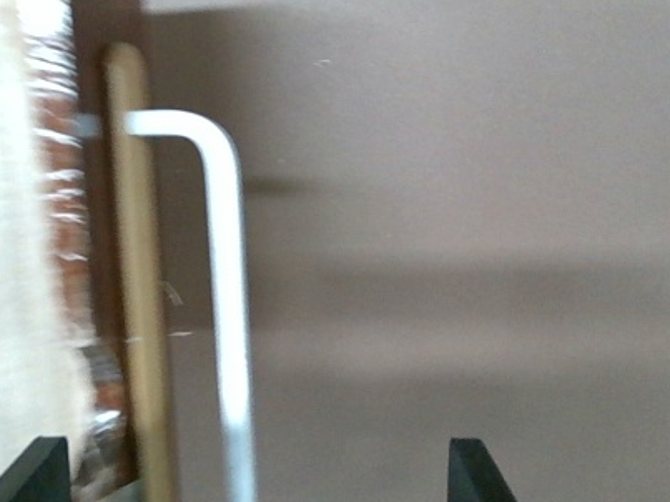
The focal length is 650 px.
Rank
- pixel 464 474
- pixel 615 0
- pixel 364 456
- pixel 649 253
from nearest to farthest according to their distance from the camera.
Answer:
pixel 464 474 → pixel 615 0 → pixel 649 253 → pixel 364 456

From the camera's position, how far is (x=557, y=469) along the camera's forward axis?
37.0 centimetres

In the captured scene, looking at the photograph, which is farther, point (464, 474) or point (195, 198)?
point (195, 198)

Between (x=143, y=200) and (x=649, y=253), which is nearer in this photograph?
(x=143, y=200)

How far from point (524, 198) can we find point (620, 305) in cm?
7.7

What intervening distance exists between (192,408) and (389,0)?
0.249 metres

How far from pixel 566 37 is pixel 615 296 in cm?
13.8

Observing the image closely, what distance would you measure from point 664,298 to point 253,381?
0.225 m

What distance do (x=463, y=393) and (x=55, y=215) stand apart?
26.2 centimetres

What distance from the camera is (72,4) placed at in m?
0.158

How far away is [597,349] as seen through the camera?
0.355 m

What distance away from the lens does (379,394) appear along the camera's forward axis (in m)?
0.366

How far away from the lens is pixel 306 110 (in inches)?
13.25

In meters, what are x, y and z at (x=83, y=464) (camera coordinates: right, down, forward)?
(-0.065, 0.055, 0.167)

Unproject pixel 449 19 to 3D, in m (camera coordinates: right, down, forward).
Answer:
(0.058, -0.118, 0.324)

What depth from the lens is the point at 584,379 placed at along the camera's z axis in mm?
359

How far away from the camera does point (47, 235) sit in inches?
6.36

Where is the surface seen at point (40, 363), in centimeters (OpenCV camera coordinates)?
(-10.3, 3.9, 22.2)

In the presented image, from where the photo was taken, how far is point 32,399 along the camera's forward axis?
8.82 inches

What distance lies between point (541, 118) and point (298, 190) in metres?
0.131

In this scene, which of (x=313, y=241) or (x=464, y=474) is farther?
(x=313, y=241)

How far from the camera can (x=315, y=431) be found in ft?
1.221

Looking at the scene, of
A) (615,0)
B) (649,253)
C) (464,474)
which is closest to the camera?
(464,474)
